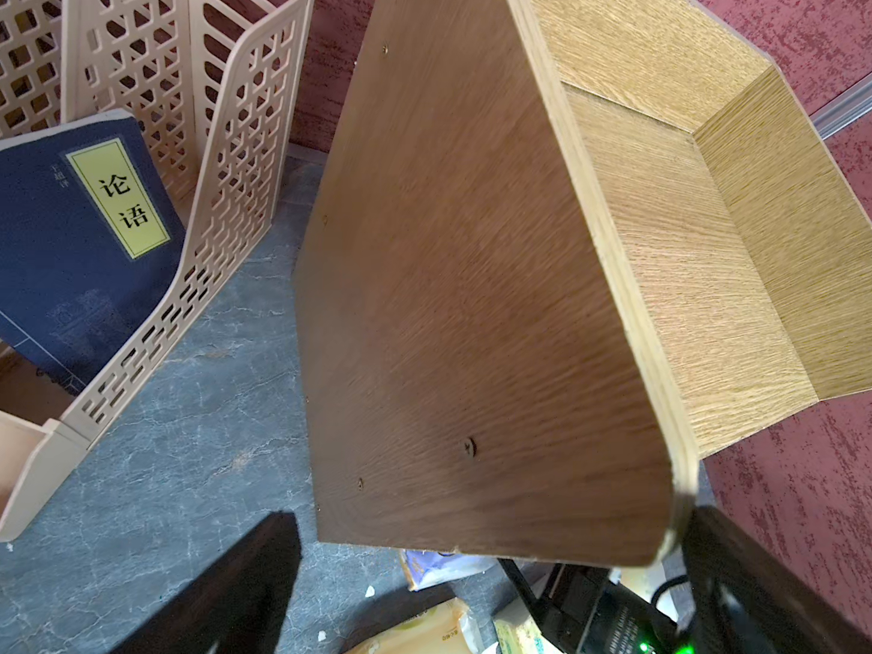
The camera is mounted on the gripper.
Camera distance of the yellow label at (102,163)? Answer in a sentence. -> The depth of the yellow label at (102,163) is 27.2 centimetres.
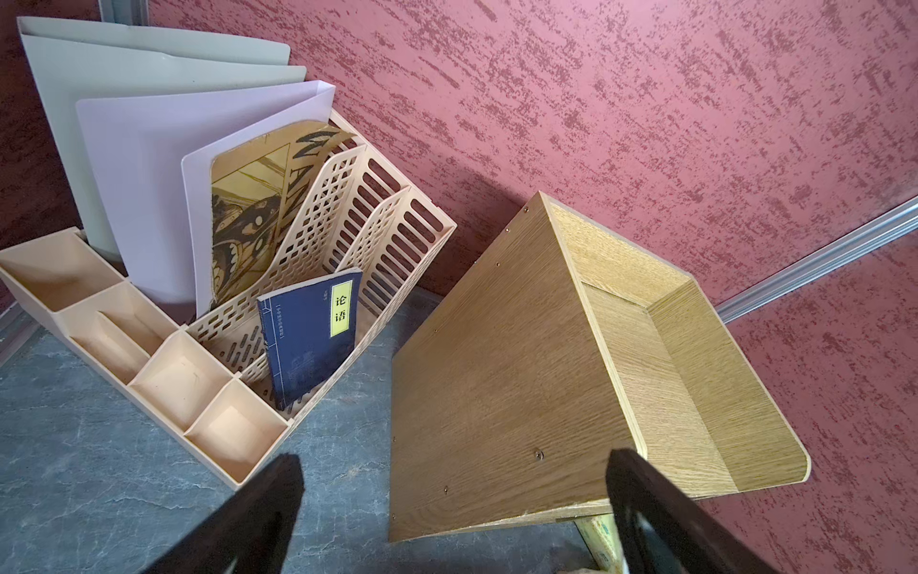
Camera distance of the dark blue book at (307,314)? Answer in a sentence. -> The depth of the dark blue book at (307,314) is 42.2 centimetres.
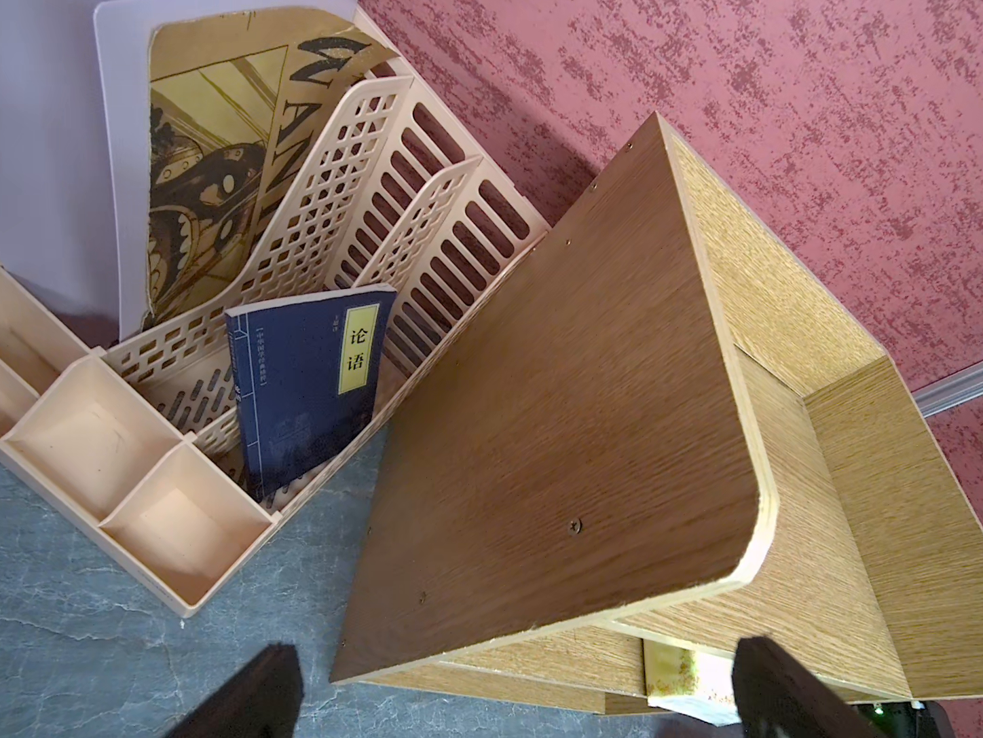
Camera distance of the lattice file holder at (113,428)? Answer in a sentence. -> The depth of the lattice file holder at (113,428) is 35.2 centimetres.
